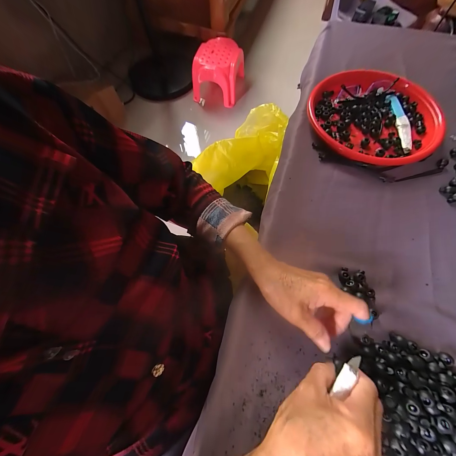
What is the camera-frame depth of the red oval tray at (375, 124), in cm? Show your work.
Edge pixels: (308, 118), (445, 118)
Actual size across the view ≈ 27.8 cm
Apparent size = 445 - 308 = 137 px
Focal length ≈ 200 px
Depth = focal length · actual size / apparent size = 200 · 27.8 / 137 = 40.6 cm
